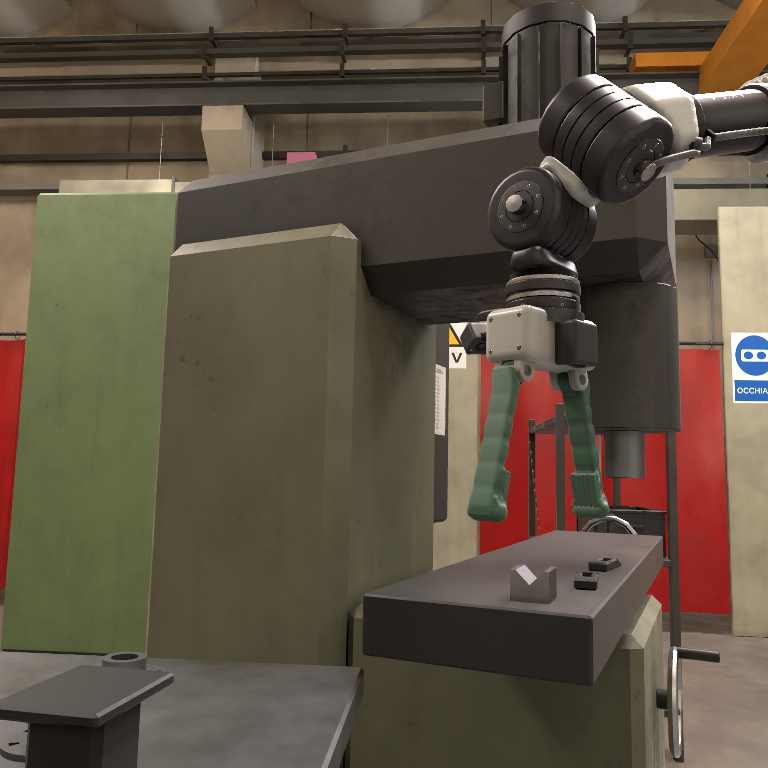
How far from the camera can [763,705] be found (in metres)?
3.69

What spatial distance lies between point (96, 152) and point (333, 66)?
3.04m

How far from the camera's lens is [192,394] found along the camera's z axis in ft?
5.23

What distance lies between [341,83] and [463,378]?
3.93 metres

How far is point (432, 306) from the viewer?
1661mm

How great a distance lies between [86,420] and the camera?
4524 millimetres

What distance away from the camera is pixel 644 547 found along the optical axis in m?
1.69

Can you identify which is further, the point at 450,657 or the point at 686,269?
the point at 686,269

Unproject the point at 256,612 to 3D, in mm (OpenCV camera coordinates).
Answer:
(-257, 461, 1462)

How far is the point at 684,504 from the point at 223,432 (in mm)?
4735

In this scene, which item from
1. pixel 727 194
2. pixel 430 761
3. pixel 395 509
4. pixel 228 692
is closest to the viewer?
pixel 228 692

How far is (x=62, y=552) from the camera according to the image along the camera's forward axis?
4435 millimetres

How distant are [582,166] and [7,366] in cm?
632.5

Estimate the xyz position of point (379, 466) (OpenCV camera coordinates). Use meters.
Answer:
(-0.010, 0.180, 1.582)

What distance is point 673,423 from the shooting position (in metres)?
1.40

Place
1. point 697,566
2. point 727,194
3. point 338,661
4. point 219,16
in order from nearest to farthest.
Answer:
point 338,661 → point 697,566 → point 727,194 → point 219,16

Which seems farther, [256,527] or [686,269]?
[686,269]

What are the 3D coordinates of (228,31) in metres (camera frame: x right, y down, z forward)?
(-1.879, -4.259, 8.755)

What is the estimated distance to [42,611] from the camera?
14.437ft

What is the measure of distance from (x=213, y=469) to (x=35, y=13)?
9.30 meters

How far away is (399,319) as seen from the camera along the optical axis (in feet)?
5.61

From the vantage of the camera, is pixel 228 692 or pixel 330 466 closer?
pixel 228 692

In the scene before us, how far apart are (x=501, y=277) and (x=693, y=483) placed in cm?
460.8
